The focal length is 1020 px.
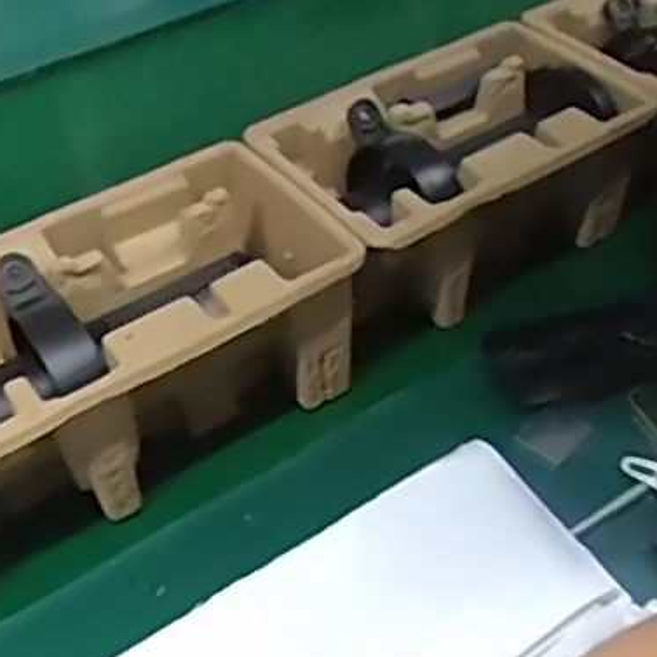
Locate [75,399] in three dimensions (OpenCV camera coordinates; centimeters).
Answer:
(-11.6, 3.2, 47.7)

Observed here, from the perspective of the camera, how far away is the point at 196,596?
512 millimetres

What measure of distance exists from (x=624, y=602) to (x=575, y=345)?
0.601ft

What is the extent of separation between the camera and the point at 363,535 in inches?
19.77

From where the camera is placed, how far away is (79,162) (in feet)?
4.065

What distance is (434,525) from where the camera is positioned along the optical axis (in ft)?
1.645

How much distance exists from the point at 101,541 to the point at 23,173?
31.02 inches

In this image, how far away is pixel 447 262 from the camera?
598mm

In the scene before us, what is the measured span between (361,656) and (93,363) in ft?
0.622

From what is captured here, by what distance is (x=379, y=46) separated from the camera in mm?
1107

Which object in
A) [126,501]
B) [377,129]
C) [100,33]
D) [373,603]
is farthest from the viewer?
[100,33]

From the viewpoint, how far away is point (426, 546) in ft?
1.643

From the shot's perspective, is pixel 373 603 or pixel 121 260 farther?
pixel 121 260

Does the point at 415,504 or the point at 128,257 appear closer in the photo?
the point at 415,504

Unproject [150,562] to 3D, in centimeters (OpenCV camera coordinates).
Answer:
(-9.1, 11.9, 53.6)

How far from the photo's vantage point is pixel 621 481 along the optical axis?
0.536 m

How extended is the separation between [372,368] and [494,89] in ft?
0.676

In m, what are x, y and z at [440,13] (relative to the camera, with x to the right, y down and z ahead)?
(0.120, -0.339, 1.074)

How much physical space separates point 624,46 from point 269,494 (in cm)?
40.1

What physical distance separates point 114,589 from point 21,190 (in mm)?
830

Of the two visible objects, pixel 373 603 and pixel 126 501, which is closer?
pixel 373 603

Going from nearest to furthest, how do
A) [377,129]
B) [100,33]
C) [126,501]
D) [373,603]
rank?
[373,603] < [126,501] < [377,129] < [100,33]

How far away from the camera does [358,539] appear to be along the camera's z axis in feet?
1.649
